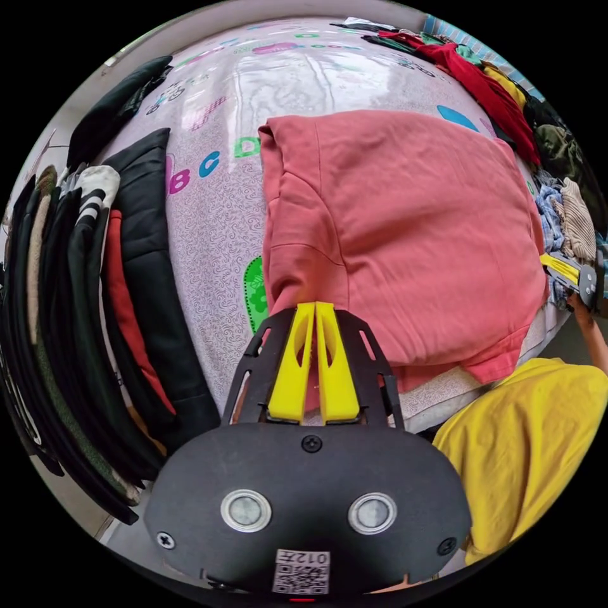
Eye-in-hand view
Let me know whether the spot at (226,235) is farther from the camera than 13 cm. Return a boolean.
True
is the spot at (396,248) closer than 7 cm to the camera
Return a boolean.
False
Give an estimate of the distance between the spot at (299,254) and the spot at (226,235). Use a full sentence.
distance from the spot at (299,254) to the spot at (226,235) is roughly 10.3 cm
